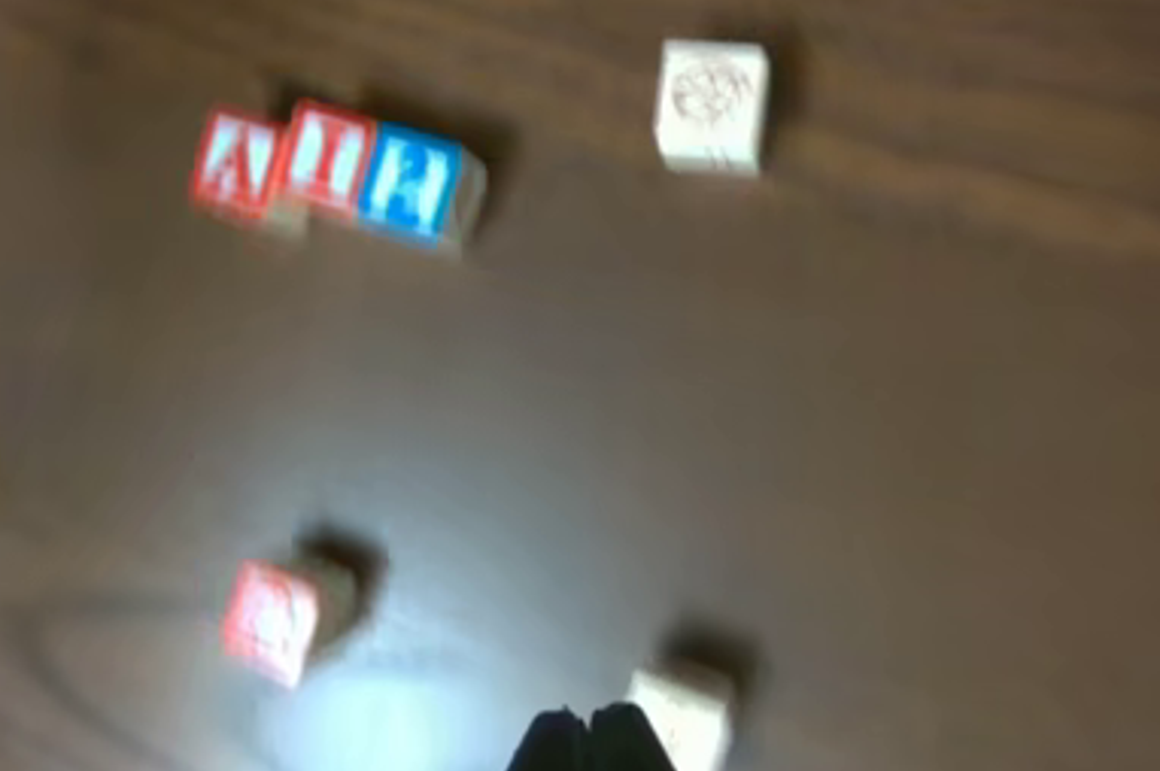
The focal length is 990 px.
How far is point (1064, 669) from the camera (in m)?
0.305
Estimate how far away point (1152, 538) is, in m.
0.299
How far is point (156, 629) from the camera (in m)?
0.371
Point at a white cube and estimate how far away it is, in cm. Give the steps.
Position in the image: (715, 80)
Opposite edges: (707, 171), (715, 44)
Size in pixels = sqrt((715 - 707)^2 + (171 - 44)^2) = 127 px
Real size: about 3.7 cm
Distance from the camera = focal length * real size / size in pixels = 990 * 3.7 / 127 = 28.8 cm
